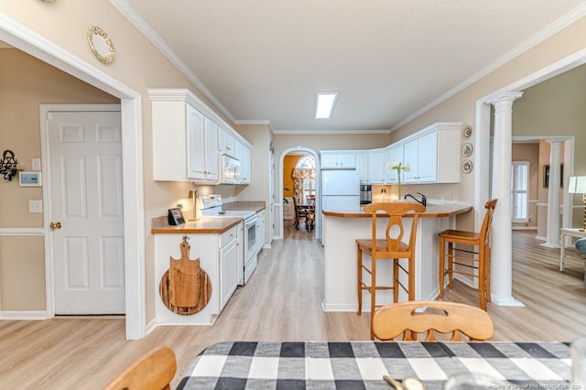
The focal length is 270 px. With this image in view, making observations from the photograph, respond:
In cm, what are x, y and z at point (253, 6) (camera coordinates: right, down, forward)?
(-32, -150, 213)

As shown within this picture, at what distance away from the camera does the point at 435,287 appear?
3.21 meters

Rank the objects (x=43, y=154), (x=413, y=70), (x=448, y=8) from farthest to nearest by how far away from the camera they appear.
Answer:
(x=413, y=70) > (x=43, y=154) > (x=448, y=8)

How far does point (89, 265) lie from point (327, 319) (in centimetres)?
246

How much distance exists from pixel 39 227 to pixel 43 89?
1356mm

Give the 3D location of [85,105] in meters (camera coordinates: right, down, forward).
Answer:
(-2.03, -0.88, 2.63)

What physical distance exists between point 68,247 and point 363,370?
10.2 feet

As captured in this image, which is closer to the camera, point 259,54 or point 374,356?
point 374,356

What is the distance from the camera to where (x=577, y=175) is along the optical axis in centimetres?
534

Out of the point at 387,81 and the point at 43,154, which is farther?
the point at 387,81

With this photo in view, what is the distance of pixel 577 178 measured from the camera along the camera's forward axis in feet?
14.0

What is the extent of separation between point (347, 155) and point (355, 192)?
0.96 meters

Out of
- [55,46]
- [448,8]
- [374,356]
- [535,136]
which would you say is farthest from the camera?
[535,136]

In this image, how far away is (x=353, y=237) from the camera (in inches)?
114

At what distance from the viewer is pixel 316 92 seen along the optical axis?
13.0 ft

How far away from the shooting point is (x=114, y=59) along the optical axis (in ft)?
6.76

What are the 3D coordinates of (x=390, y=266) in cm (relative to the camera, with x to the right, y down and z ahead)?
(104, 77, 287)

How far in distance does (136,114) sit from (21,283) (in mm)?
2085

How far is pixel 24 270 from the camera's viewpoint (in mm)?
2658

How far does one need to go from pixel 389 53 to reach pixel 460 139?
1.81 m

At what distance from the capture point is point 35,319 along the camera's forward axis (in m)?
2.65

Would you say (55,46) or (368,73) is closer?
(55,46)

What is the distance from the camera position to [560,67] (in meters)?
2.44
